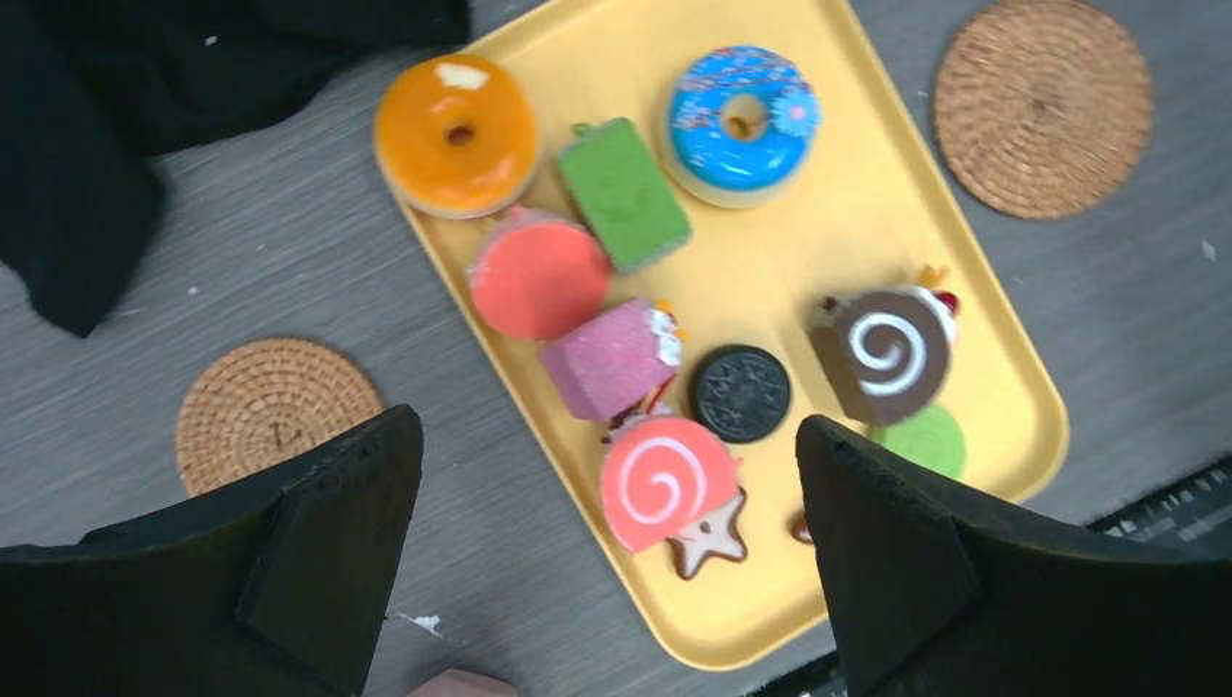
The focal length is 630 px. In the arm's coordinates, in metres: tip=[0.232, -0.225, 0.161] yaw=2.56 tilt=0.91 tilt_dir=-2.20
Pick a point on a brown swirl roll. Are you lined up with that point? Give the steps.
Brown swirl roll: at (879, 337)
Where the gripper would land if it went straight down: (594, 408)
Gap right in the picture ≈ 0.122 m
Gap up in the picture ≈ 0.028 m
Picture right, in the arm's axes = (cos(yaw), sin(yaw)) = (cos(2.56), sin(2.56)) = (-0.836, 0.549)
Picture up, in the arm's axes = (-sin(yaw), cos(yaw)) = (-0.549, -0.836)
Move = gap right × picture right + gap up × picture up = 0.122 × (-0.836, 0.549) + 0.028 × (-0.549, -0.836) = (-0.117, 0.044) m
Target = tip + move = (0.232, -0.225) + (-0.117, 0.044) = (0.115, -0.181) m
Distance to move = √((-0.117)² + 0.044²) = 0.125 m
Lined up (within 0.02 m)? 0.125 ≥ 0.02, so no
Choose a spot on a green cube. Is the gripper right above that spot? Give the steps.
Green cube: at (618, 185)
Where the gripper would land if it went straight down: (594, 408)
Gap right in the picture ≈ 0.009 m
Gap up in the picture ≈ 0.086 m
Picture right, in the arm's axes = (cos(yaw), sin(yaw)) = (cos(2.56), sin(2.56)) = (-0.836, 0.549)
Picture up, in the arm's axes = (-sin(yaw), cos(yaw)) = (-0.549, -0.836)
Move = gap right × picture right + gap up × picture up = 0.009 × (-0.836, 0.549) + 0.086 × (-0.549, -0.836) = (-0.055, -0.067) m
Target = tip + move = (0.232, -0.225) + (-0.055, -0.067) = (0.177, -0.292) m
Distance to move = √((-0.055)² + (-0.067)²) = 0.087 m
Lined up (within 0.02 m)? 0.087 ≥ 0.02, so no
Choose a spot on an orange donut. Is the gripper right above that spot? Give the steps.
Orange donut: at (455, 131)
Where the gripper would land if it went straight down: (594, 408)
Gap right in the picture ≈ -0.058 m
Gap up in the picture ≈ 0.116 m
Picture right, in the arm's axes = (cos(yaw), sin(yaw)) = (cos(2.56), sin(2.56)) = (-0.836, 0.549)
Picture up, in the arm's axes = (-sin(yaw), cos(yaw)) = (-0.549, -0.836)
Move = gap right × picture right + gap up × picture up = -0.058 × (-0.836, 0.549) + 0.116 × (-0.549, -0.836) = (-0.015, -0.129) m
Target = tip + move = (0.232, -0.225) + (-0.015, -0.129) = (0.217, -0.354) m
Distance to move = √((-0.015)² + (-0.129)²) = 0.130 m
Lined up (within 0.02 m)? 0.130 ≥ 0.02, so no
